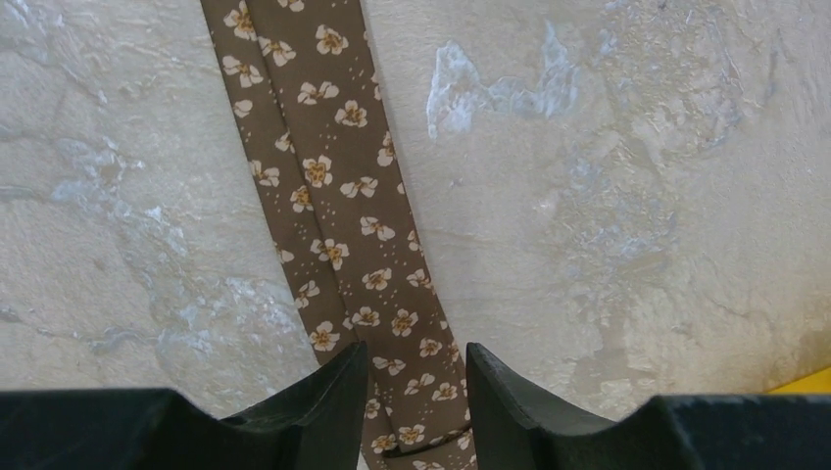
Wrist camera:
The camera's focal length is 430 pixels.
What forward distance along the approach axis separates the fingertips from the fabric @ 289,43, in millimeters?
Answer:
56
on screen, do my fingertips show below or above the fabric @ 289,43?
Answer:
below
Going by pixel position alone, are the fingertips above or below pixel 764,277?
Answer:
below
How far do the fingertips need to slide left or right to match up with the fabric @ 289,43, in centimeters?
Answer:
left 3.9
